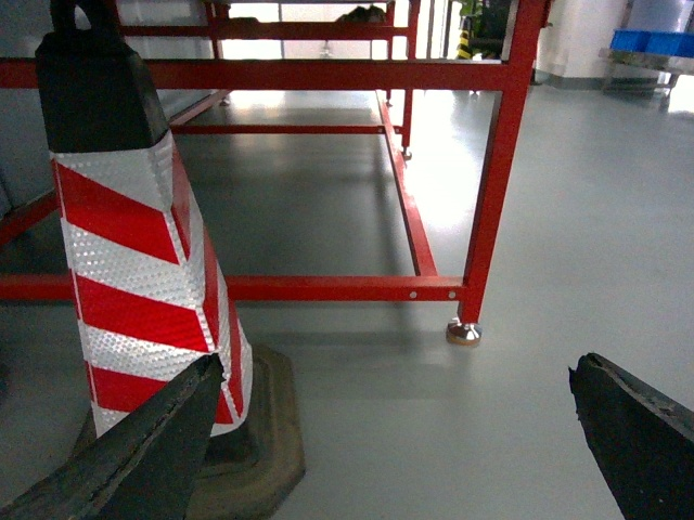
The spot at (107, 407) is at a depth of 57 cm.
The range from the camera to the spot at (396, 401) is 81 cm.
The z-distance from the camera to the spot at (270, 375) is 81 cm.
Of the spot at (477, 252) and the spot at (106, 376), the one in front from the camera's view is the spot at (106, 376).
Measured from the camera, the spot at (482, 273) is 85 cm away.
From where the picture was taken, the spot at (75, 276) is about 49 cm away.
